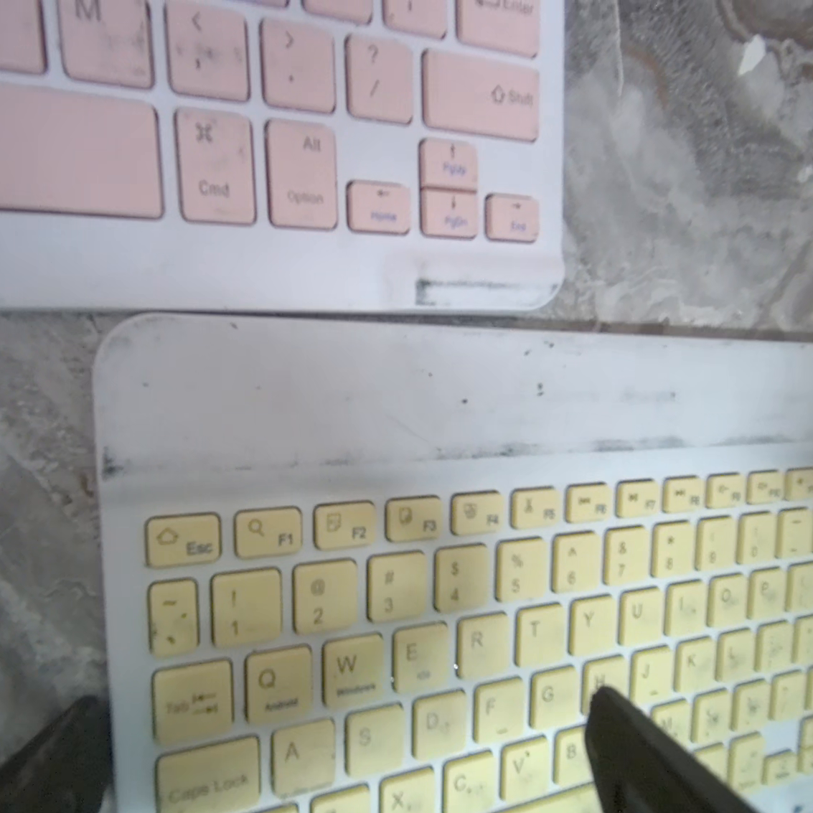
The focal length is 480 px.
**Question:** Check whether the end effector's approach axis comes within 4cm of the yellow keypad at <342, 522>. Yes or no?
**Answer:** yes

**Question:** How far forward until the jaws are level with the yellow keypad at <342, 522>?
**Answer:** Something like 1.9cm.

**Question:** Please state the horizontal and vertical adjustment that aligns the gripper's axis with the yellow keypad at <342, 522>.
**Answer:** You'd move 0.1cm left and 2.9cm up.

